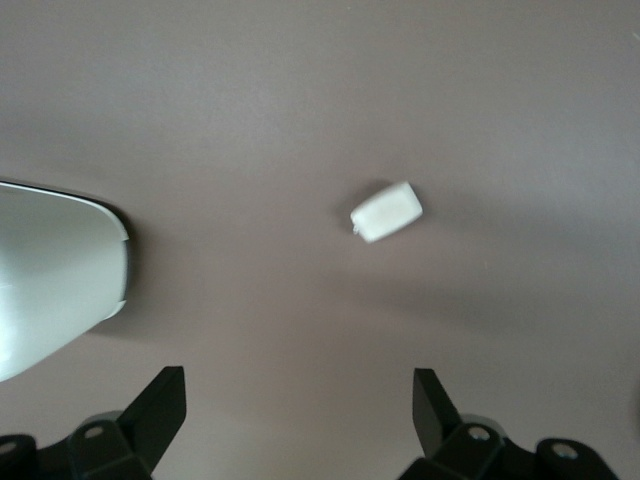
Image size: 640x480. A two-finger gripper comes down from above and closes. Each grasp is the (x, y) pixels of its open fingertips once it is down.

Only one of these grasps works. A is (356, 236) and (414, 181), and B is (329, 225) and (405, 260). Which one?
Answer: A

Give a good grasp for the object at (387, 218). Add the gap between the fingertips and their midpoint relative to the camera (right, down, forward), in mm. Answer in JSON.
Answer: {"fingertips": [[370, 185], [397, 235]], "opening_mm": 57, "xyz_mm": [60, -33, 384]}

